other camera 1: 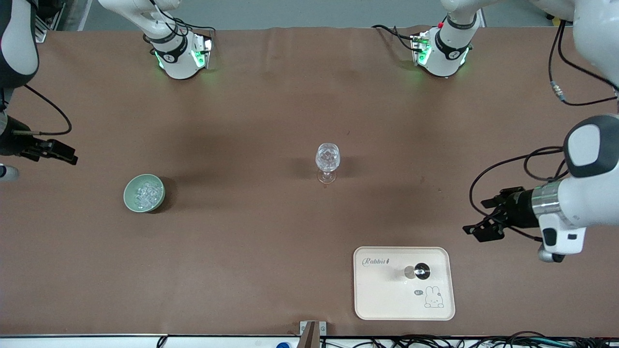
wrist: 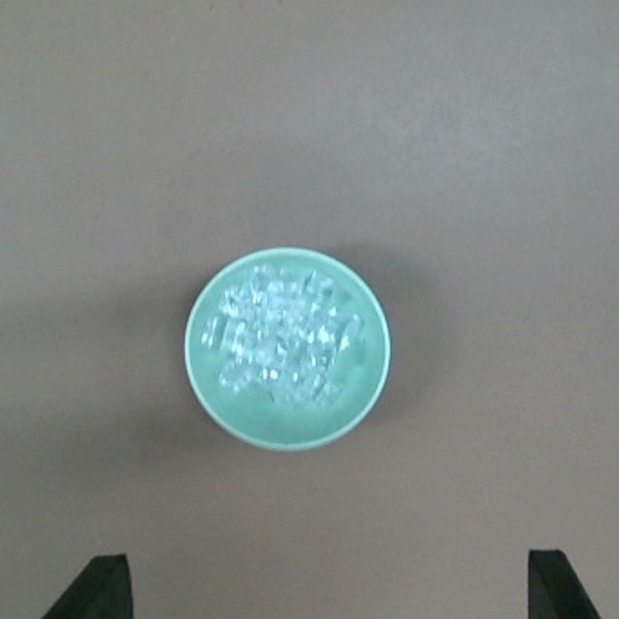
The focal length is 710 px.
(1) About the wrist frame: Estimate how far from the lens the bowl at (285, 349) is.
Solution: It's roughly 19.4 in from the lens.
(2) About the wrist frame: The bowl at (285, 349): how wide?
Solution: Best guess: 5.4 in.
